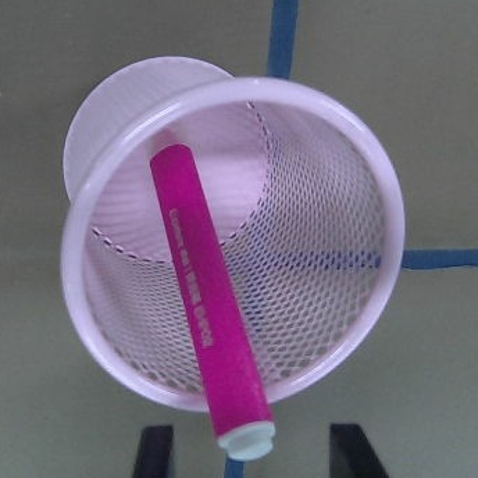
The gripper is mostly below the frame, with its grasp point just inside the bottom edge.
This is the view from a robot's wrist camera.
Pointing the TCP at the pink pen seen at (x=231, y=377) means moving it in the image up.
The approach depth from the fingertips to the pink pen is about 1.1 centimetres.
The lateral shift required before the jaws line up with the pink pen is 0.5 centimetres left.
